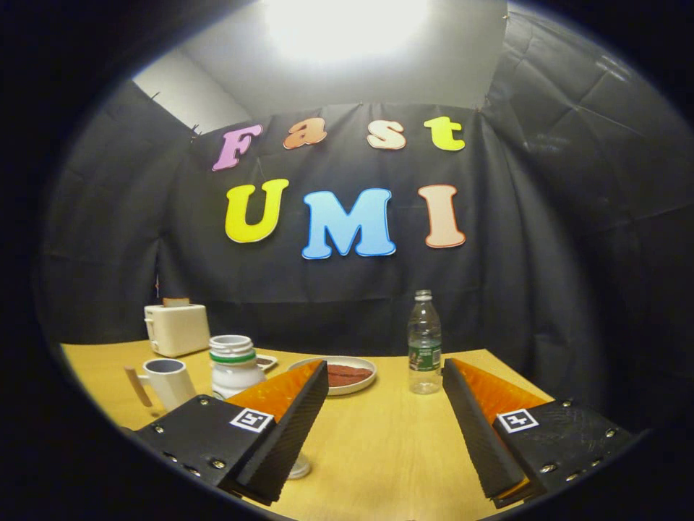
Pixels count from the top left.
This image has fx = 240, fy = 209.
In this picture, how far from the camera is the point at column 527, row 284?
About 0.679 m

distance camera the point at column 310, row 151
About 1.071 m

From where this photo was taken, how far away is the point at column 442, row 283?
About 0.856 m

Camera distance of the point at column 343, row 250?
About 0.941 m

What depth would a depth sensor at the camera report for the point at column 562, row 306?
About 0.491 m

For this image, determine the depth of the point at column 230, row 190.
About 1.114 m

Is distance camera to the point at column 521, row 189 smaller than 0.43 m?
No

